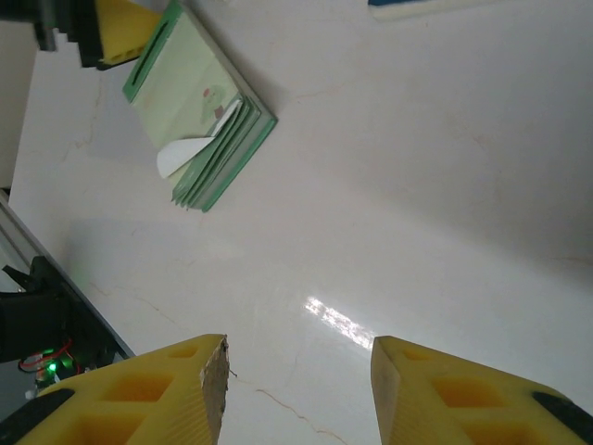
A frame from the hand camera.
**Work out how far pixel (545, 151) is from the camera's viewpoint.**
15.0 centimeters.

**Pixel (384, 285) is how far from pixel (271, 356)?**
9.1 centimeters.

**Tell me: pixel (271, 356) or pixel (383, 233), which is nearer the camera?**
Pixel (383, 233).

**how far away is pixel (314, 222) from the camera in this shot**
21.6 centimeters.

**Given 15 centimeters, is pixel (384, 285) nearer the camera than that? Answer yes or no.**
No.

